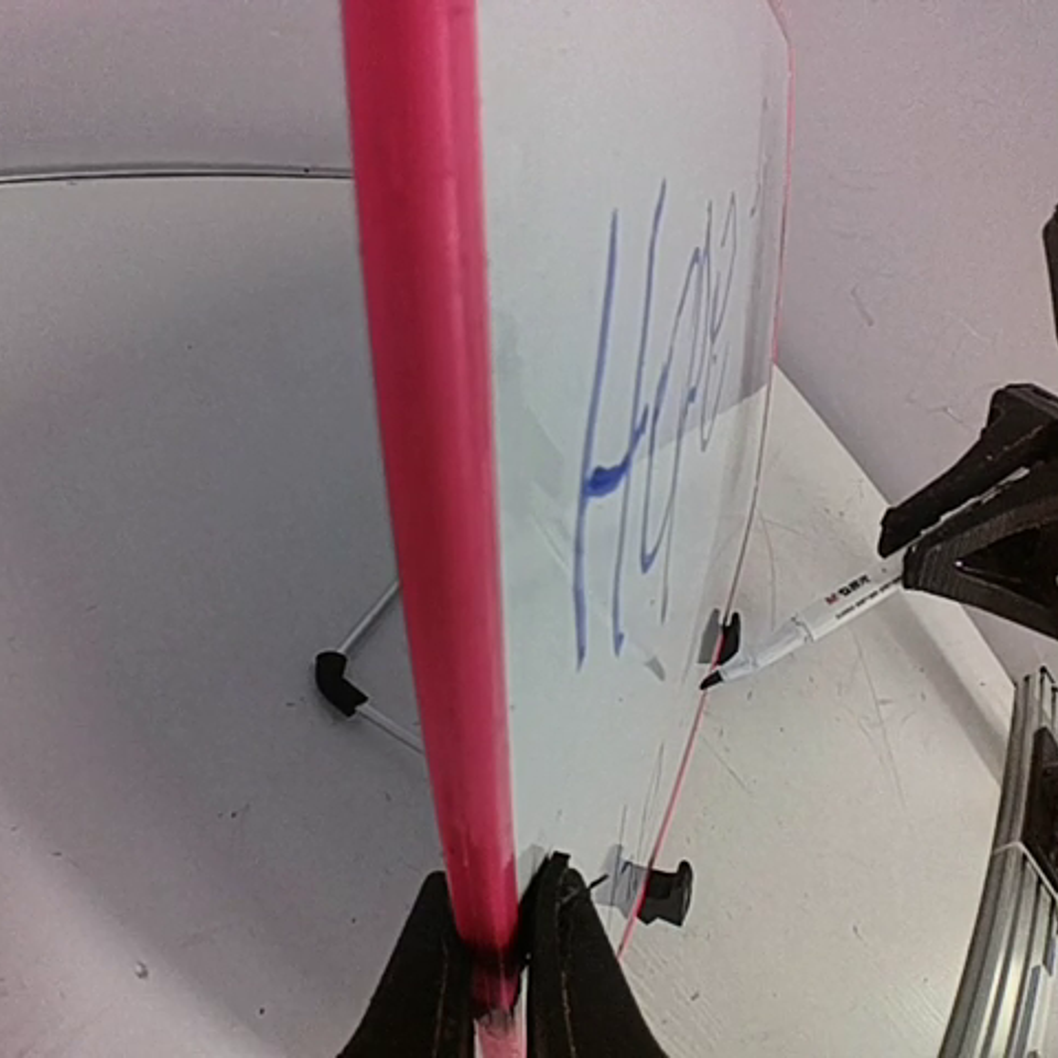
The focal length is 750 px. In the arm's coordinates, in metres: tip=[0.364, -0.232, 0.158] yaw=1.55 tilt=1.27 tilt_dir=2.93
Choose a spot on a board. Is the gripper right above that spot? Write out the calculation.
Board: pixel (574, 203)
Where the gripper would land: (244, 989)
Gap right in the picture ~ -0.038 m (measured parallel to the ground, though from here the point appears right of the landing spot)
Gap up in the picture ~ 0.028 m
Picture right, in the arm's axes = (cos(yaw), sin(yaw)) = (cos(1.55), sin(1.55)) = (0.021, 1.000)
Picture up, in the arm's axes = (-sin(yaw), cos(yaw)) = (-1.000, 0.021)
Move = gap right * picture right + gap up * picture up = -0.038 * (0.021, 1.000) + 0.028 * (-1.000, 0.021) = (-0.029, -0.037) m
New position = tip + move = (0.364, -0.232) + (-0.029, -0.037) = (0.335, -0.269) m
Distance to move = sqrt((-0.029)**2 + (-0.037)**2) = 0.047 m
Lined up (within 0.02 m)? 0.047 >= 0.02, so no
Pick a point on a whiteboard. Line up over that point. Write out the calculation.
Whiteboard: pixel (631, 115)
Where the gripper would land: (244, 989)
Gap right in the picture ~ -0.032 m (measured parallel to the ground, though from here the point appears right of the landing spot)
Gap up in the picture ~ 0.048 m
Picture right, in the arm's axes = (cos(yaw), sin(yaw)) = (cos(1.55), sin(1.55)) = (0.021, 1.000)
Picture up, in the arm's axes = (-sin(yaw), cos(yaw)) = (-1.000, 0.021)
Move = gap right * picture right + gap up * picture up = -0.032 * (0.021, 1.000) + 0.048 * (-1.000, 0.021) = (-0.049, -0.031) m
New position = tip + move = (0.364, -0.232) + (-0.049, -0.031) = (0.315, -0.263) m
Distance to move = sqrt((-0.049)**2 + (-0.031)**2) = 0.058 m
Lined up already (within 0.02 m)? 0.058 >= 0.02, so no
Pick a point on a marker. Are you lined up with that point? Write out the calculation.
Marker: pixel (843, 605)
Where the gripper would land: (244, 989)
Gap right in the picture ~ 0.115 m
Gap up in the picture ~ 0.095 m
Picture right, in the arm's axes = (cos(yaw), sin(yaw)) = (cos(1.55), sin(1.55)) = (0.021, 1.000)
Picture up, in the arm's axes = (-sin(yaw), cos(yaw)) = (-1.000, 0.021)
Move = gap right * picture right + gap up * picture up = 0.115 * (0.021, 1.000) + 0.095 * (-1.000, 0.021) = (-0.093, 0.117) m
New position = tip + move = (0.364, -0.232) + (-0.093, 0.117) = (0.271, -0.115) m
Distance to move = sqrt((-0.093)**2 + 0.117**2) = 0.149 m
Lined up (within 0.02 m)? 0.149 >= 0.02, so no
